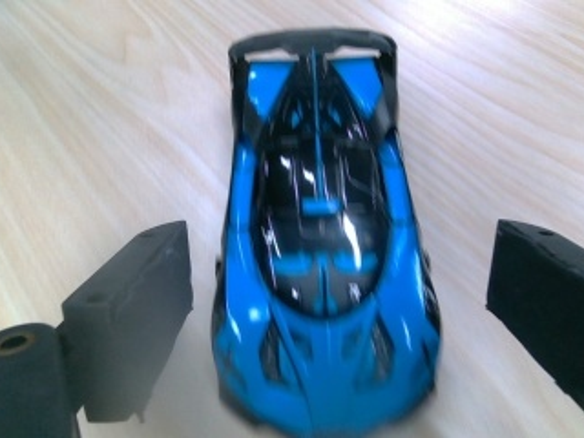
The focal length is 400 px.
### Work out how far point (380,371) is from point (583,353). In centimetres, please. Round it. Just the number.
6

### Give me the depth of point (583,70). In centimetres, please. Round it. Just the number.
19

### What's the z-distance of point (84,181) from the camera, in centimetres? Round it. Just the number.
17

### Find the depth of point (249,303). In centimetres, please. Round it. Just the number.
12

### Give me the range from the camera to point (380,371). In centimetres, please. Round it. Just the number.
11

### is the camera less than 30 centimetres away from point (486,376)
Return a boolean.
True

